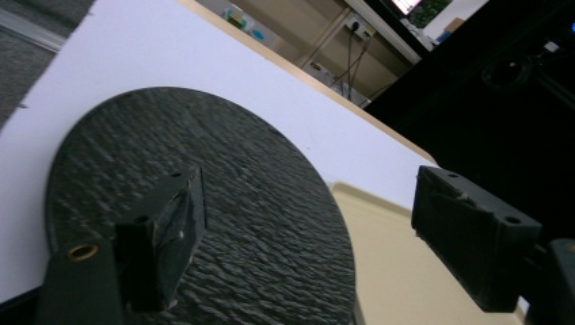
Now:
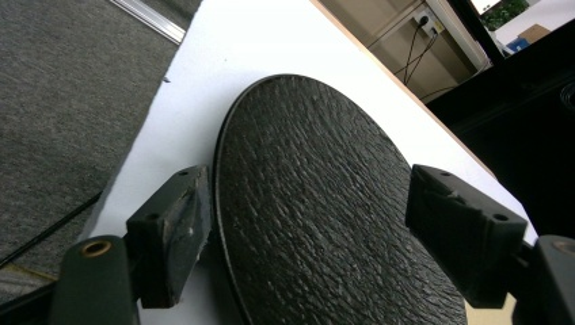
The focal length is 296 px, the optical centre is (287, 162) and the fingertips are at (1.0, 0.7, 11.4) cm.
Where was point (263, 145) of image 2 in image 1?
[124, 150]
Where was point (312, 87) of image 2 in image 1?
[186, 96]
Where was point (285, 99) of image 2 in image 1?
[153, 109]
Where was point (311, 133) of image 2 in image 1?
[188, 136]
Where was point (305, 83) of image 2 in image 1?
[178, 93]
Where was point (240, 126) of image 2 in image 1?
[90, 136]
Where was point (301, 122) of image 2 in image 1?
[175, 127]
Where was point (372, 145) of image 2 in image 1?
[261, 140]
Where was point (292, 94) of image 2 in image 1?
[161, 104]
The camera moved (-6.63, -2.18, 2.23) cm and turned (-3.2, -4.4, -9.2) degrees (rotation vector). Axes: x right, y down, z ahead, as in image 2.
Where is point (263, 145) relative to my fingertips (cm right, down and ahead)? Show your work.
Same point in image 1: (124, 150)
Lens distortion: small
Without the rotation = (124, 150) rotated by (3.2, 4.4, 9.2) degrees = (157, 111)
Parallax in x = 157 - 263 = -106 px
Pixels from centre = 157 - 287 = -130 px
Depth = (focal length × move right - pixels from centre × move ahead) / parallax = (296 × (-6.63) - (-130) × 2.23) / (-106) = (-1962.48 - (-289.9)) / (-106) = -1672.58 / (-106) = 15.8 cm
Right of the camera = (x - centre x) × depth / focal length = (263 - 287) × 15.8 / 296 = -1.3 cm
Down from the camera = (y - centre y) × depth / focal length = (145 - 162) × 15.8 / 296 = -0.9 cm
From the fingertips = (right, down, depth) - fingertips = (-1.3, -0.9, 15.8) - (1.0, 0.7, 11.4) = (-2.3, -1.6, 4.4) cm
Would closing now pinch that exact spot? no
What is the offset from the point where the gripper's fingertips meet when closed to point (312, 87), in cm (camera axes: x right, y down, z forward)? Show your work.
Same point in image 1: (186, 96)
Lens distortion: small
Without the rotation = (186, 96) rotated by (3.2, 4.4, 9.2) degrees = (222, 67)
Parallax in x = 222 - 312 = -90 px
Pixels from centre = 222 - 287 = -65 px
Depth = (focal length × move right - pixels from centre × move ahead) / parallax = (296 × (-6.63) - (-65) × 2.23) / (-90) = (-1962.48 - (-144.95)) / (-90) = -1817.53 / (-90) = 20.2 cm
Right of the camera = (x - centre x) × depth / focal length = (312 - 287) × 20.2 / 296 = 1.7 cm
Down from the camera = (y - centre y) × depth / focal length = (87 - 162) × 20.2 / 296 = -5.1 cm
From the fingertips = (right, down, depth) - fingertips = (1.7, -5.1, 20.2) - (1.0, 0.7, 11.4) = (0.7, -5.8, 8.8) cm
Would closing now pinch that exact spot? no
